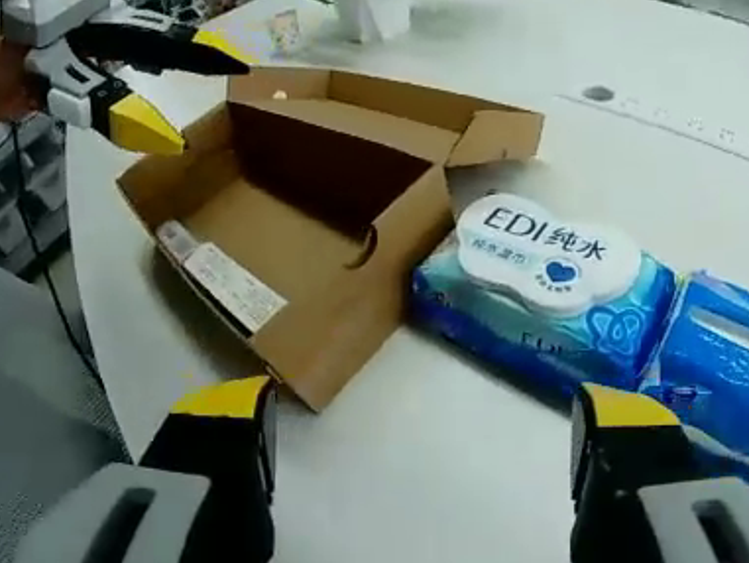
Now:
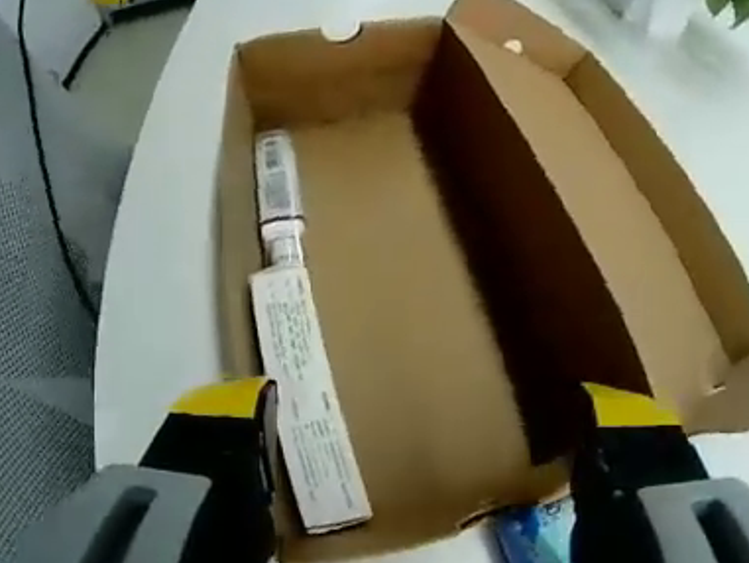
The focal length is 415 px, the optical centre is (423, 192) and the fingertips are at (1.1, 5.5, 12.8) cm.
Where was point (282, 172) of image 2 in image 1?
[180, 236]
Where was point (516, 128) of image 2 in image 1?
[311, 125]
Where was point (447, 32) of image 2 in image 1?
[233, 107]
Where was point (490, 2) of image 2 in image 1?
[251, 78]
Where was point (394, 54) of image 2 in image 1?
[210, 140]
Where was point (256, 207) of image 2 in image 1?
[173, 259]
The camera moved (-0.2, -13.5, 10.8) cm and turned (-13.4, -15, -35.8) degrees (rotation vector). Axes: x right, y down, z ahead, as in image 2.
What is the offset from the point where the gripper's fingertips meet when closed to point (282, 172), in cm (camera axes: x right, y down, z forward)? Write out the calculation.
In image 1: (180, 236)
Lens distortion: too large to triangulate
Depth by eye ≈ 25.8 cm
Right of the camera ≈ -9.2 cm
Down from the camera ≈ -1.3 cm
Offset = (right, down, depth) - fingertips = (-9.2, -1.3, 25.8) - (1.1, 5.5, 12.8) = (-10.3, -6.8, 13.0) cm
Between the fingers? no
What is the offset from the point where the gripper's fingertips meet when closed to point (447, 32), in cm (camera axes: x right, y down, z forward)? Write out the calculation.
In image 1: (233, 107)
Lens distortion: too large to triangulate
Depth by eye ≈ 28.2 cm
Right of the camera ≈ 1.7 cm
Down from the camera ≈ -11.5 cm
Offset = (right, down, depth) - fingertips = (1.7, -11.5, 28.2) - (1.1, 5.5, 12.8) = (0.6, -17.0, 15.4) cm
Between the fingers? no
